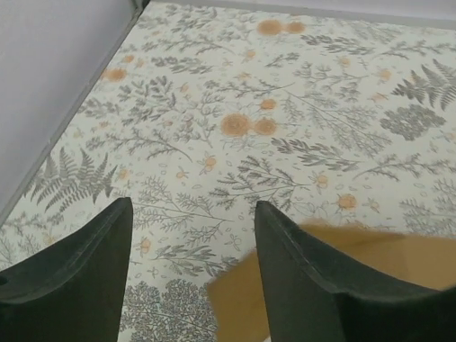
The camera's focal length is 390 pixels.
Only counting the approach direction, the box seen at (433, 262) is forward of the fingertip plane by 8.5 cm.
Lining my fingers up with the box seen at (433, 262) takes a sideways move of 23.1 cm right.
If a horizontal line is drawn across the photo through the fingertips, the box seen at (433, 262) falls below it.
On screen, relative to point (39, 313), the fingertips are higher.
